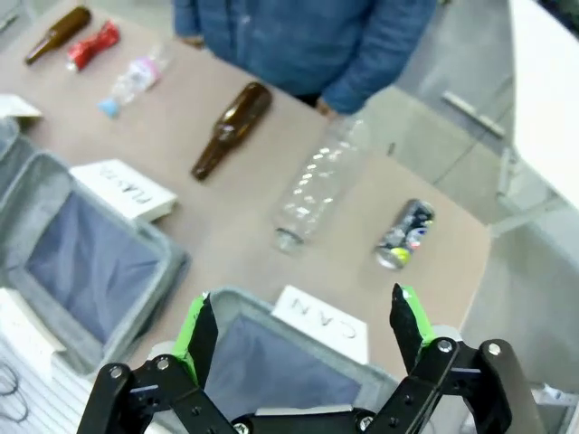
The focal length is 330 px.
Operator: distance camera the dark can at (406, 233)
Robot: around 19 in
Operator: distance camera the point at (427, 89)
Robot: around 69 in
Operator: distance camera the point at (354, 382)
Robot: around 17 in
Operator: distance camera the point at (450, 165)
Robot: around 66 in
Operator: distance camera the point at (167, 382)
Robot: around 4 in
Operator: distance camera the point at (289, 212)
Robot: around 20 in
